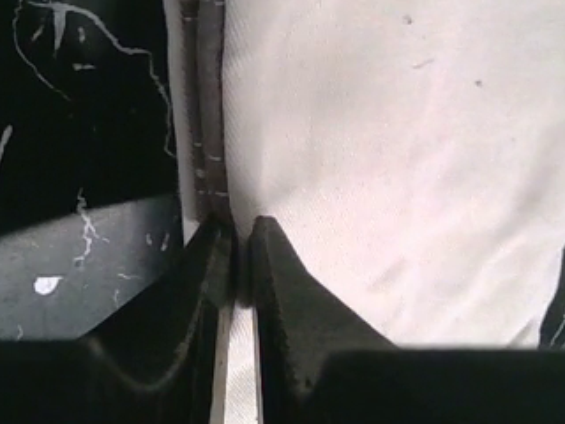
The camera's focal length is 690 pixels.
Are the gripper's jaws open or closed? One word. Closed
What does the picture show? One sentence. A dark two-jawed gripper is over a pale cloth with a dark stripe, lying on a black surface with white veins.
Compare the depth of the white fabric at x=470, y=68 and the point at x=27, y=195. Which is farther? the white fabric at x=470, y=68
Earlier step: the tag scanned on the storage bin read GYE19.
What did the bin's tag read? GYE19
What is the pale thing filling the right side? A piece of white fabric
